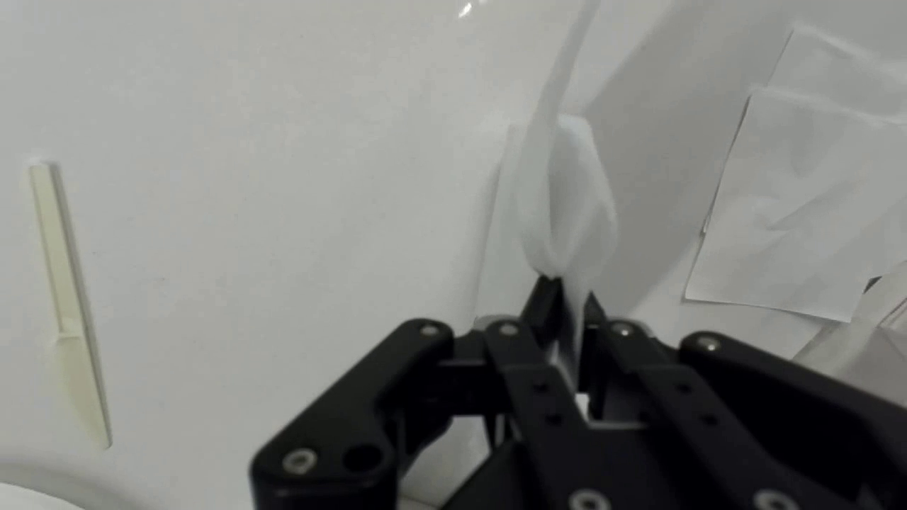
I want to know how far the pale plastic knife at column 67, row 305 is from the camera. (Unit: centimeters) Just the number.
24.8
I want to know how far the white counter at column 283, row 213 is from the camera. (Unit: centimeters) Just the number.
25.5
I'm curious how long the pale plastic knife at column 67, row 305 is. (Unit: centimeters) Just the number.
14.6
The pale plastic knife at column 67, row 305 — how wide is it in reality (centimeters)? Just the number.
1.5
